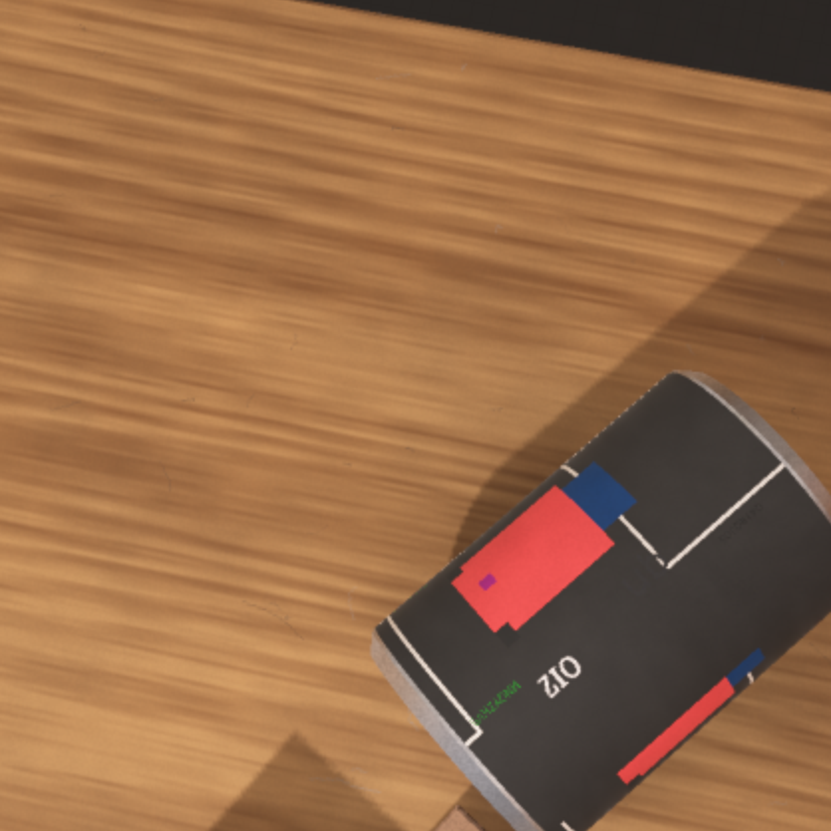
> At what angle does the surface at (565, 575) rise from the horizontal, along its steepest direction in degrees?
15 degrees
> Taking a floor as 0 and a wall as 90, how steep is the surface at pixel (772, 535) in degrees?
25 degrees
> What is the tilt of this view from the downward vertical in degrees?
16 degrees
